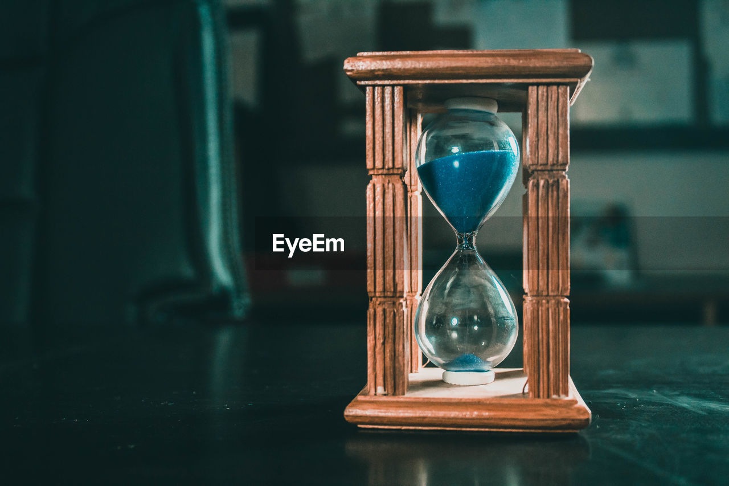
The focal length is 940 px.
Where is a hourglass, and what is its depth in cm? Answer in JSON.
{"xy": [466, 200], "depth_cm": 35.3}
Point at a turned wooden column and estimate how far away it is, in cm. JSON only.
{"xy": [546, 240], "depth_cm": 32.7}
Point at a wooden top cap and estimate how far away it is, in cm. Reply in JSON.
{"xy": [471, 73], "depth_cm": 32.6}
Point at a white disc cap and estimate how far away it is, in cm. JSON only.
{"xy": [469, 377], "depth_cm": 35.4}
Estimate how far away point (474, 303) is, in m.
0.36
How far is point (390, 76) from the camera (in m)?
0.33
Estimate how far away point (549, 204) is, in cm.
32.5
